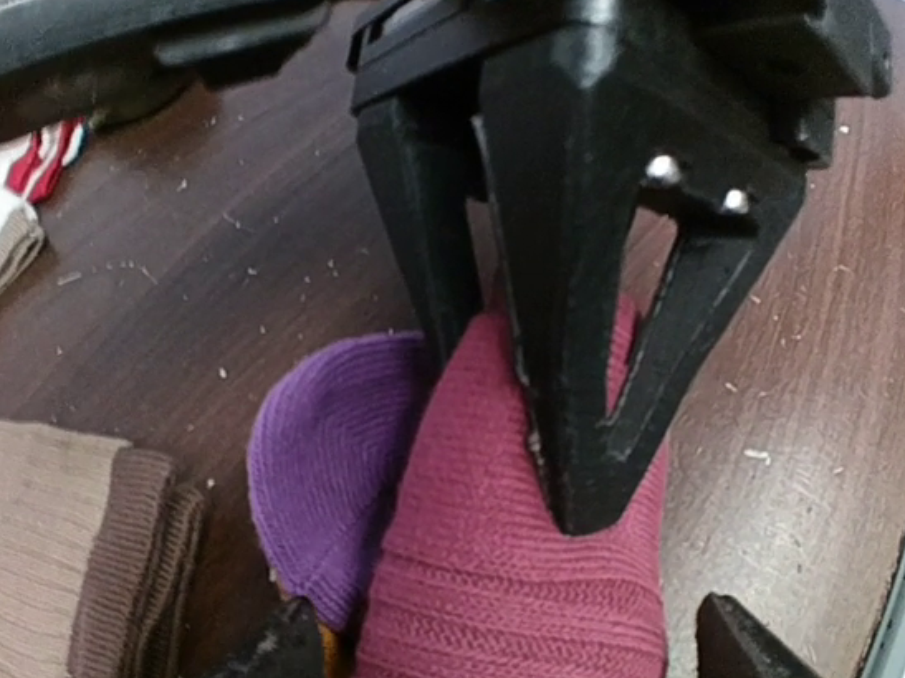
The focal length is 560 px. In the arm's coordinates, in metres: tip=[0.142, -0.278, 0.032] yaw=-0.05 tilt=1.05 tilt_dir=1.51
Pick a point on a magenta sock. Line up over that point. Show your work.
Magenta sock: at (507, 622)
Going straight down, the gripper lands at: (509, 629)
Gap right in the picture ≈ -0.001 m
Gap up in the picture ≈ -0.001 m
Picture right, in the arm's axes = (cos(yaw), sin(yaw)) = (cos(-0.05), sin(-0.05)) = (0.999, -0.050)
Picture up, in the arm's axes = (-sin(yaw), cos(yaw)) = (0.050, 0.999)
Move = gap right × picture right + gap up × picture up = -0.001 × (0.999, -0.050) + (-0.001) × (0.050, 0.999) = (-0.001, -0.001) m
Target = tip + move = (0.142, -0.278) + (-0.001, -0.001) = (0.141, -0.279) m
Length of the move = √((-0.001)² + (-0.001)²) = 0.001 m
Lined up already (within 0.02 m)? 0.001 < 0.02, so yes
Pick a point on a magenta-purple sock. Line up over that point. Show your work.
Magenta-purple sock: at (336, 424)
Going straight down, the gripper lands at: (509, 629)
Gap right in the picture ≈ -0.037 m
Gap up in the picture ≈ 0.040 m
Picture right, in the arm's axes = (cos(yaw), sin(yaw)) = (cos(-0.05), sin(-0.05)) = (0.999, -0.050)
Picture up, in the arm's axes = (-sin(yaw), cos(yaw)) = (0.050, 0.999)
Move = gap right × picture right + gap up × picture up = -0.037 × (0.999, -0.050) + 0.040 × (0.050, 0.999) = (-0.035, 0.042) m
Target = tip + move = (0.142, -0.278) + (-0.035, 0.042) = (0.107, -0.236) m
Length of the move = √((-0.035)² + 0.042²) = 0.055 m
Lined up already (within 0.02 m)? 0.055 ≥ 0.02, so no
